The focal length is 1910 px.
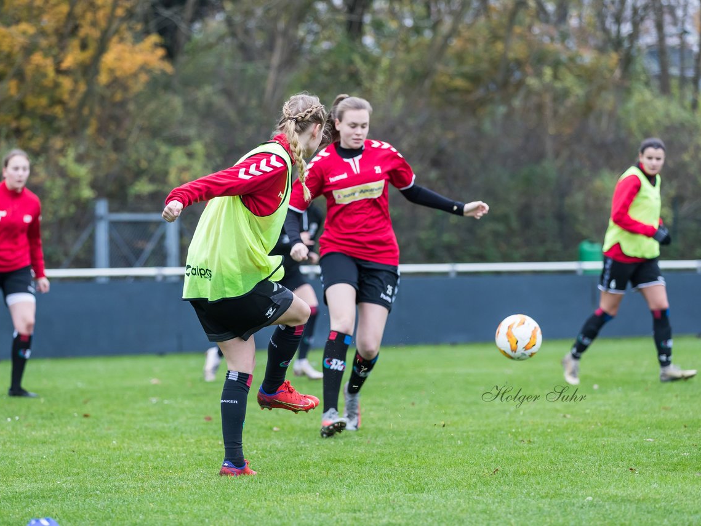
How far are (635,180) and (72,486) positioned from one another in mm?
8774

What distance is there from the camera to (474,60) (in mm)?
52215

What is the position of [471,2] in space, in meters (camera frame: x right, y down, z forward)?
(2.82, -6.10, 44.77)

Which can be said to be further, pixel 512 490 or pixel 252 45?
pixel 252 45

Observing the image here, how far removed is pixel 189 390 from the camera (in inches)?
709

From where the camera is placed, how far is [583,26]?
166 ft

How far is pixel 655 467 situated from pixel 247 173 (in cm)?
262

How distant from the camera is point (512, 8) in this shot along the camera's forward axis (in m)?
48.5

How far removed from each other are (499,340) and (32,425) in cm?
332

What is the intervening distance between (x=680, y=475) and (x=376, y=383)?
9310 millimetres

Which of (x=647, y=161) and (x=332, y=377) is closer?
(x=332, y=377)

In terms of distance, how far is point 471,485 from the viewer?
911 centimetres

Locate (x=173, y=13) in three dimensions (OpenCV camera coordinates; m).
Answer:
(-4.14, -5.83, 44.63)

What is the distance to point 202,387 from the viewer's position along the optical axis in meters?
18.5

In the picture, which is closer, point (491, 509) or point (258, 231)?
point (491, 509)

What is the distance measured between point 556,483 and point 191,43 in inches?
1545

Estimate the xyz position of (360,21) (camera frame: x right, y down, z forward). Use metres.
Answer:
(0.25, -6.20, 49.07)

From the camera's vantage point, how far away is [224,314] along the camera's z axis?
9542mm

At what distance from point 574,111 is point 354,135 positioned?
1563 inches

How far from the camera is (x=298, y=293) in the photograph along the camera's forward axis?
1812 cm

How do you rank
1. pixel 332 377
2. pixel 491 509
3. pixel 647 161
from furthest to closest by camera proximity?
pixel 647 161 > pixel 332 377 > pixel 491 509

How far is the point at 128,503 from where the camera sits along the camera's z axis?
8.61 meters

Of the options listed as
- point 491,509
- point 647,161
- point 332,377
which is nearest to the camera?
point 491,509
